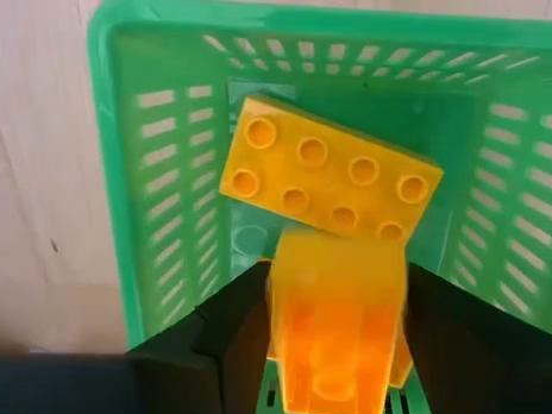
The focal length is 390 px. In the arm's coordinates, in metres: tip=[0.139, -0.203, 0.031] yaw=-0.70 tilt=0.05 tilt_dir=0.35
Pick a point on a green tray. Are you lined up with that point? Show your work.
Green tray: at (106, 143)
Where the gripper would land: (334, 284)
Gap right in the image ≈ -0.054 m
Gap up in the image ≈ 0.041 m
Image right, in the arm's axes = (cos(yaw), sin(yaw)) = (cos(-0.70), sin(-0.70)) = (0.765, -0.644)
Image up, in the arm's axes = (-sin(yaw), cos(yaw)) = (0.644, 0.765)
Move = gap right × image right + gap up × image up = -0.054 × (0.765, -0.644) + 0.041 × (0.644, 0.765) = (-0.015, 0.066) m
New position = tip + move = (0.139, -0.203) + (-0.015, 0.066) = (0.124, -0.137) m
Length of the move = √((-0.015)² + 0.066²) = 0.068 m
Lined up (within 0.02 m)? 0.068 ≥ 0.02, so no
